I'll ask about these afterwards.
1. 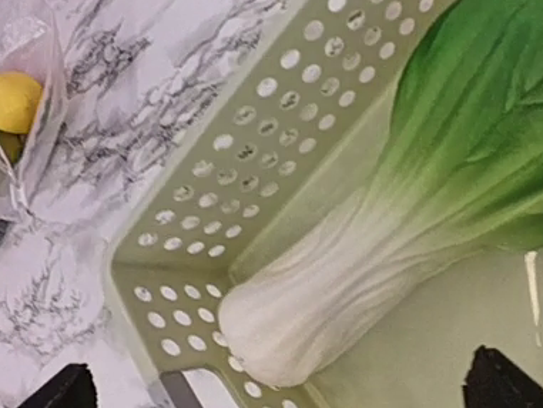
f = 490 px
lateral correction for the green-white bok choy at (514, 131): right
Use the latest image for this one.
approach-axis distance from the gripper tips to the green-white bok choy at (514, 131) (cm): 6.7
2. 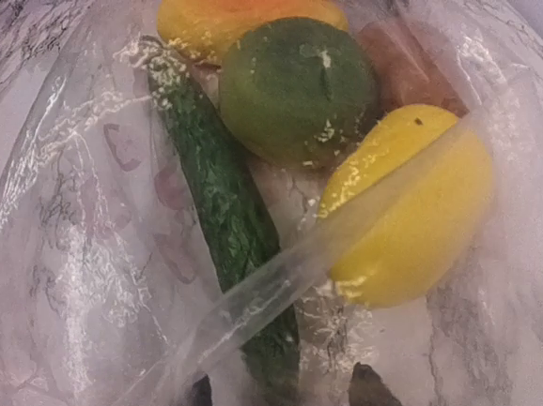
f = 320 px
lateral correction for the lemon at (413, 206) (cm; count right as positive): 4.3
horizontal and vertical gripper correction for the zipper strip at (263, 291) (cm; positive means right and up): [-0.5, 0.3]
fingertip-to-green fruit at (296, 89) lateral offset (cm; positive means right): 0.8
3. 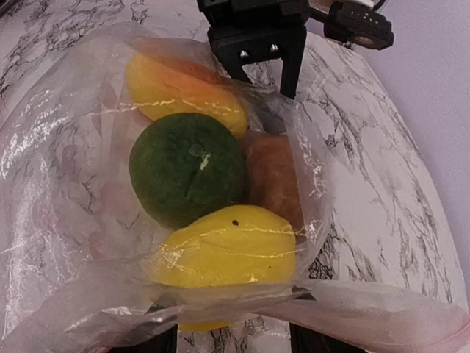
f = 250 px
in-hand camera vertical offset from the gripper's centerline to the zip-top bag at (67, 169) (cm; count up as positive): 2.0
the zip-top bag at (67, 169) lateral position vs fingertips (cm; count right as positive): -12.0
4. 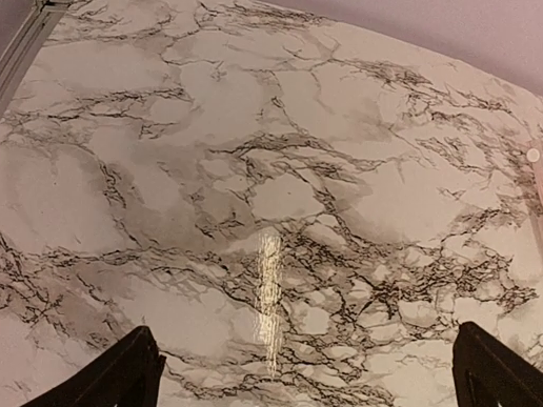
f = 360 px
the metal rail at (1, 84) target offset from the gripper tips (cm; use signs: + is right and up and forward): [-29.8, 5.2, 20.3]
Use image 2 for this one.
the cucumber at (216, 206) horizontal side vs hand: left
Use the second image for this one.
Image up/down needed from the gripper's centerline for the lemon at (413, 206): up
